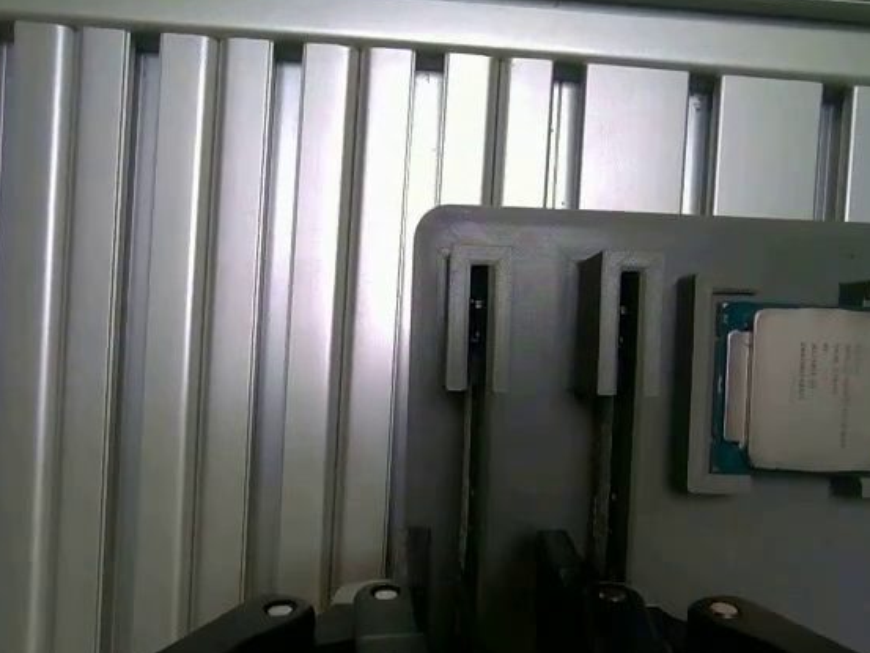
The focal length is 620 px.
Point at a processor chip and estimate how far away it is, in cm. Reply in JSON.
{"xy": [822, 361], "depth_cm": 15.9}
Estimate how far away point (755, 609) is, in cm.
10.2
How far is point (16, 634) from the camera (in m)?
0.18
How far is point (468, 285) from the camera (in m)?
0.15
